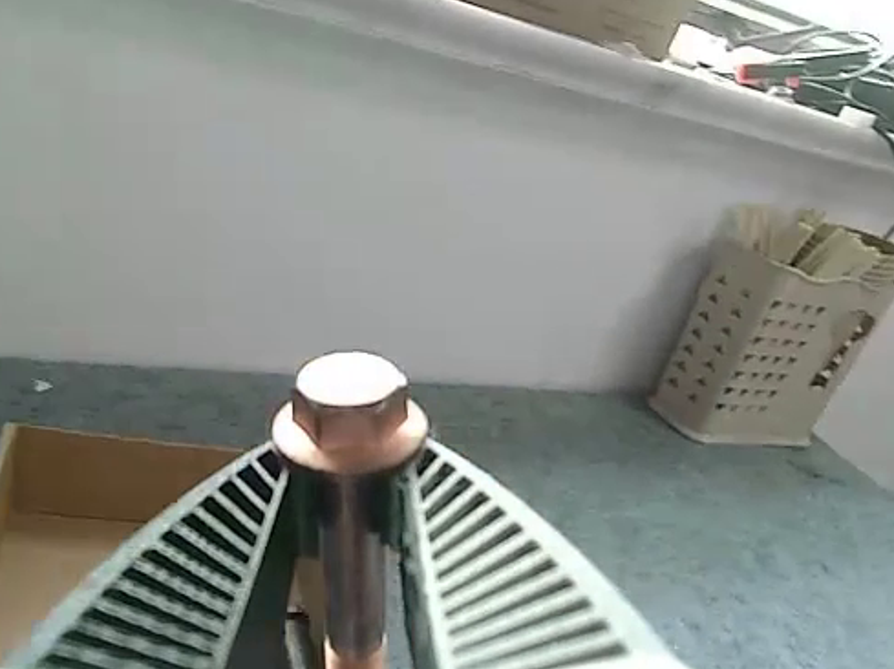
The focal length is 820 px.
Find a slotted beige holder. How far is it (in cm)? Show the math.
Location: (770, 337)
Endpoints: (689, 314), (839, 381)
Size in pixels = √((839 - 689)² + (381 - 314)²) = 164 px
True size ≈ 13.3 cm
Distance = focal length × true size / size in pixels = 820 × 13.3 / 164 = 66.5 cm
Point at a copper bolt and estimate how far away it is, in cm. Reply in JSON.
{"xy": [351, 512], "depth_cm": 11.8}
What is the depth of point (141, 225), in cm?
49.1
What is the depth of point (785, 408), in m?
0.66
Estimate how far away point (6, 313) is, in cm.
49.0
